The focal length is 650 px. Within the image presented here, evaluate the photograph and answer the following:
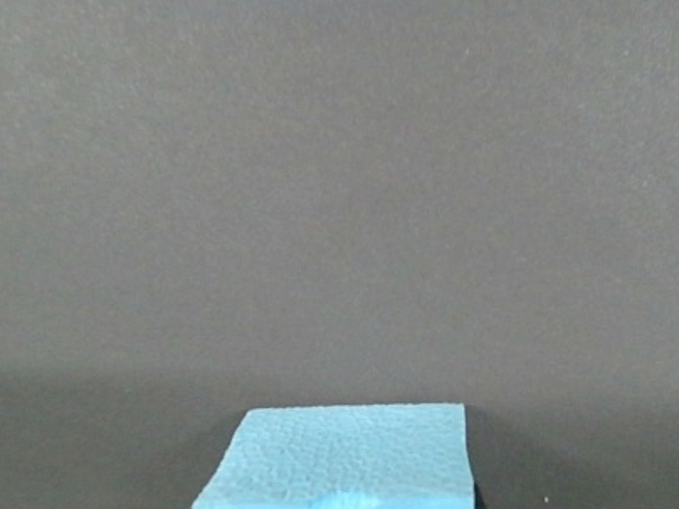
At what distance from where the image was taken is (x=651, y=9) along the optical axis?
167mm

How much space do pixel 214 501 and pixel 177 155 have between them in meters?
0.10

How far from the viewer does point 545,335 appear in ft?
0.57

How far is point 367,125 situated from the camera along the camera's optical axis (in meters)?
0.18

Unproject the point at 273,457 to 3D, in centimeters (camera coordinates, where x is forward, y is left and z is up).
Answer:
(14.6, 1.5, -4.6)

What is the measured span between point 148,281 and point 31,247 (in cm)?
3.5

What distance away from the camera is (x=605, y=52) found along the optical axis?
169 mm

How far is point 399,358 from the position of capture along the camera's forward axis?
0.18 m

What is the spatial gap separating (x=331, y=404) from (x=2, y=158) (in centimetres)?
11.5

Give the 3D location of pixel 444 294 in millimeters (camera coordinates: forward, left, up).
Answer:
(175, -29, -11)

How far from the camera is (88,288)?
18.7 cm

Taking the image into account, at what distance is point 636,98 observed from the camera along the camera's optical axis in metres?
0.17

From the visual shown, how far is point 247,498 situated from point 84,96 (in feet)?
0.39

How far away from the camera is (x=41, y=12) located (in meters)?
0.19

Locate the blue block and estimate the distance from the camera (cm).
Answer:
(343, 501), 12.3 cm
